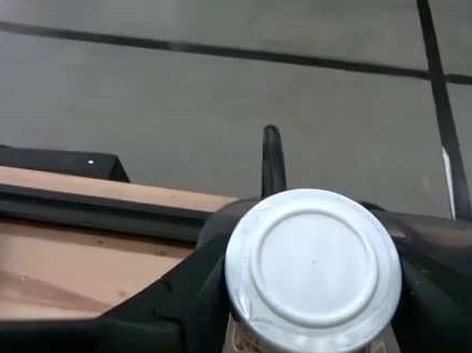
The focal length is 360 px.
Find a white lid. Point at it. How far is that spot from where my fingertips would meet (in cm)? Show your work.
Where the fingertips would meet: pixel (310, 252), depth ~ 10.9 cm
White lid: pixel (312, 266), depth ~ 8.7 cm
Forward = object depth - fingertip depth = 8.7 - 10.9 = -2.2 cm
Right of the fingertips ~ -0.1 cm
Down from the fingertips ~ 0.0 cm
Distance = sqrt(forward**2 + right**2 + down**2) = sqrt((-2.2)**2 + (-0.1)**2 + 0.0**2) = 2.2 cm
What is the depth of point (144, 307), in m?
0.063
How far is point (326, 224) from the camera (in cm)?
9.4
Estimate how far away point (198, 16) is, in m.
1.998
